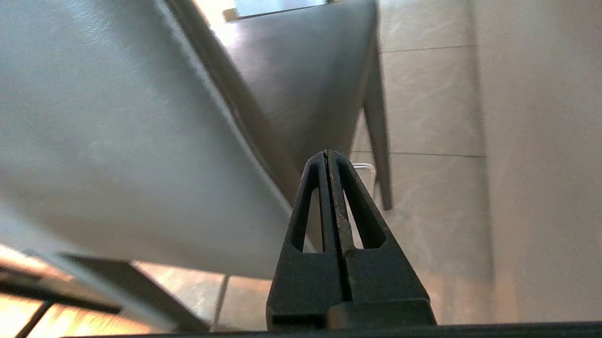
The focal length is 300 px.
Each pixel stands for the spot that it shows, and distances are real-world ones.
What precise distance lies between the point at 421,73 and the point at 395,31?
35.7 centimetres

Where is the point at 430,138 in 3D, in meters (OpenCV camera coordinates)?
(0.405, -0.104, 0.953)

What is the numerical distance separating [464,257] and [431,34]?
102.8 cm

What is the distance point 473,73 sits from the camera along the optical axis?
3.570ft

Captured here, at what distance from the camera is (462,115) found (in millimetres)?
979

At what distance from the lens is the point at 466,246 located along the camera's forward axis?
2.329 ft

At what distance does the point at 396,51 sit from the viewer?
130.8 cm

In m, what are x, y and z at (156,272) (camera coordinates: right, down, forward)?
(-0.429, 0.297, 0.886)

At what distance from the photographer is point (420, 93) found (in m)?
1.10

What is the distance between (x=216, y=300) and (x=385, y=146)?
1.887 feet

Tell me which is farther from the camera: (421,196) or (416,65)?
(416,65)

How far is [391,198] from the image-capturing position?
794 millimetres

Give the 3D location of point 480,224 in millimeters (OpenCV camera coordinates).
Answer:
(437, 129, 736)

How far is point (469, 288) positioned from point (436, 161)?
14.70 inches

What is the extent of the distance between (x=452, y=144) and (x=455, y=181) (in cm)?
14.6

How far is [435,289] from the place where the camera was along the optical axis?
67.0 centimetres

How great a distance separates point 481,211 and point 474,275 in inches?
6.78

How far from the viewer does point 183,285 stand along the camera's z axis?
0.83 meters

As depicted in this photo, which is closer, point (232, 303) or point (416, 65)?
point (232, 303)

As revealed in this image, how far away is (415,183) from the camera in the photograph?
0.86 metres

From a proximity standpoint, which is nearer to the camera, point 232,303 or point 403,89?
point 232,303
